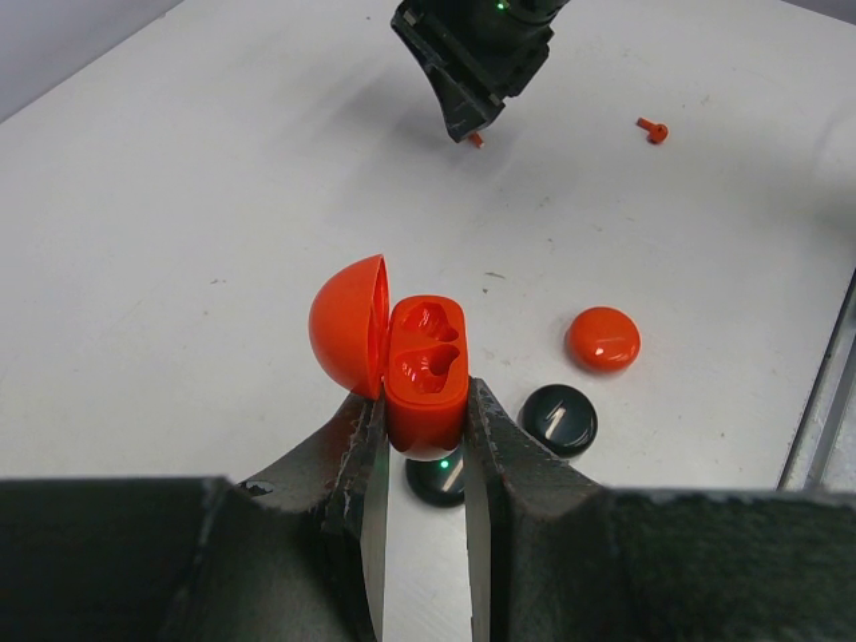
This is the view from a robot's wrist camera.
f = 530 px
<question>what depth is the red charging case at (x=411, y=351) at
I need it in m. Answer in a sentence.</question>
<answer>The red charging case at (x=411, y=351) is at a depth of 0.132 m.</answer>
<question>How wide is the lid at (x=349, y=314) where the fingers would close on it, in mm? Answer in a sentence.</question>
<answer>The span of the lid at (x=349, y=314) from edge to edge is 20 mm.</answer>
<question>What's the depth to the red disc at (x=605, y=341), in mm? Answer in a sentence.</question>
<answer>The distance between the lens and the red disc at (x=605, y=341) is 358 mm.</answer>
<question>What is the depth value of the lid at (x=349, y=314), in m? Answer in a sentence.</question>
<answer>Relative to the camera, the lid at (x=349, y=314) sits at a depth of 0.120 m.</answer>
